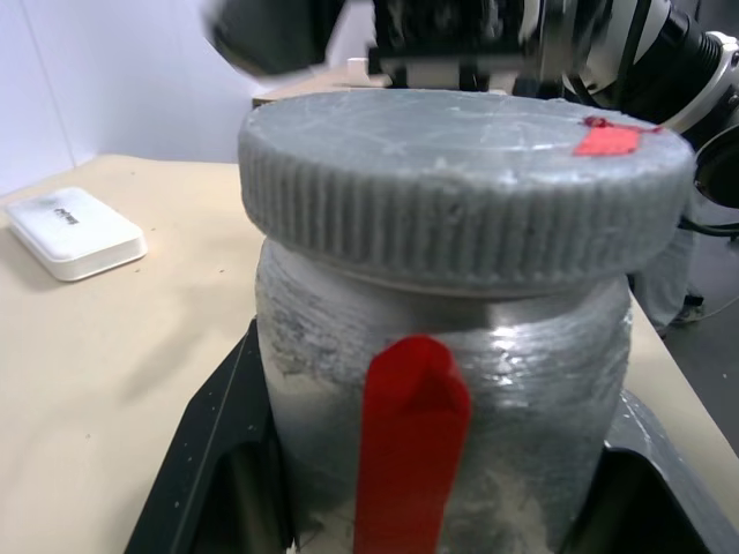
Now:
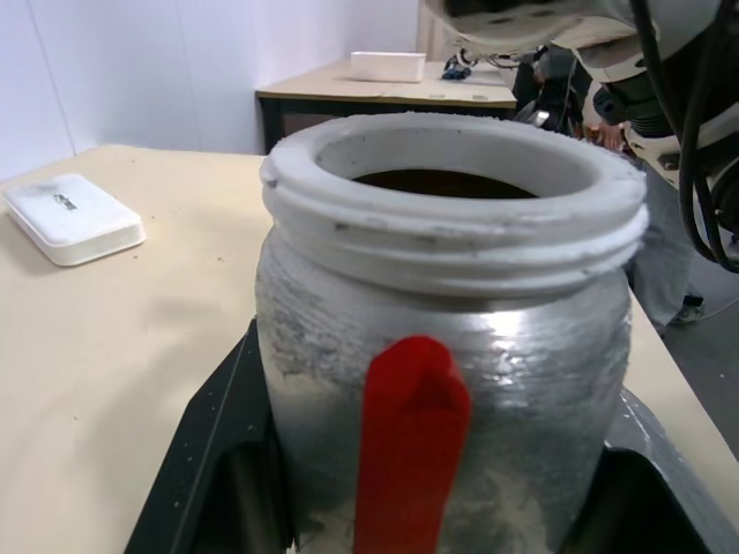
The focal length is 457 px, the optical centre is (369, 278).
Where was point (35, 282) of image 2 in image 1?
[37, 297]
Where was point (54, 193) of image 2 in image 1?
[55, 207]
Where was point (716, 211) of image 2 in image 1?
moved
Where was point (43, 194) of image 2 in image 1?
[44, 208]
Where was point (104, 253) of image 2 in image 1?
[106, 266]
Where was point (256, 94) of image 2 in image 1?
[254, 101]
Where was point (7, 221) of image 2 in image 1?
[8, 236]
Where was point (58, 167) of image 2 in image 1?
[58, 180]
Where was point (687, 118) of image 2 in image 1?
moved
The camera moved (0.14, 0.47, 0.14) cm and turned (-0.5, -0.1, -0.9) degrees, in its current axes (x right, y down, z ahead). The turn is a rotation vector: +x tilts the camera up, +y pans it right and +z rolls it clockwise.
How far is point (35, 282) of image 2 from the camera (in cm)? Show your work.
Match in image 1: (37, 297)
Lens distortion: small
Without the rotation = (37, 297) rotated by (0.5, 0.1, 0.9) degrees = (38, 288)
Parallax in y = 288 - 282 = 6 px, too small to triangulate
Depth: about 35.4 cm
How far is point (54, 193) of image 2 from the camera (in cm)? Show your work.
Match in image 1: (55, 207)
Lens distortion: small
Without the rotation = (55, 207) rotated by (0.5, 0.1, 0.9) degrees = (57, 198)
Parallax in y = 198 - 193 = 5 px, too small to triangulate
Depth: about 42.7 cm
